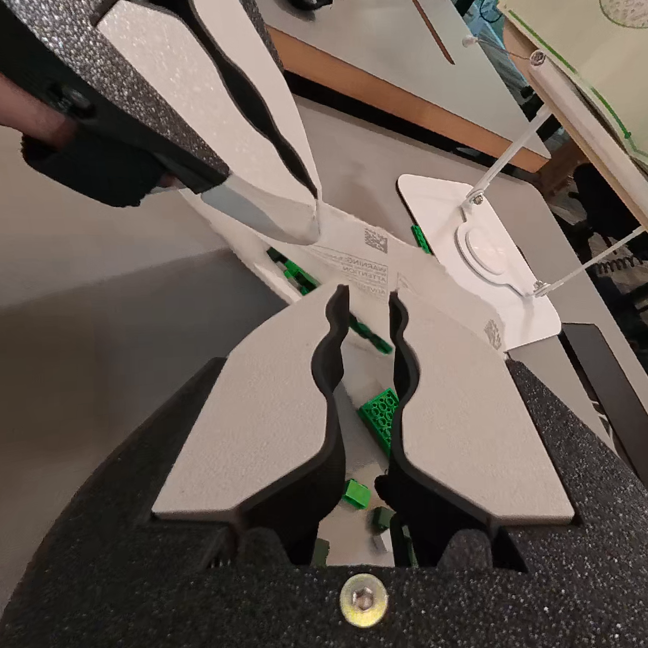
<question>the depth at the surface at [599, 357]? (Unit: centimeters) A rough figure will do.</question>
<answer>around 47 cm</answer>
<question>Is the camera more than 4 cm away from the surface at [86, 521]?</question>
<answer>yes</answer>
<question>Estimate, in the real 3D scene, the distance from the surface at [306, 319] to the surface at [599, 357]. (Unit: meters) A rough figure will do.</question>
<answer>around 0.50 m</answer>
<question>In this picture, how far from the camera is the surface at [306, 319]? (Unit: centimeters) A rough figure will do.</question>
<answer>around 11 cm</answer>
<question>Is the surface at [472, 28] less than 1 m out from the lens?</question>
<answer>no</answer>
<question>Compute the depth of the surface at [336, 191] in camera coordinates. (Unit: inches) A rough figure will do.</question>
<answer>around 15 in</answer>
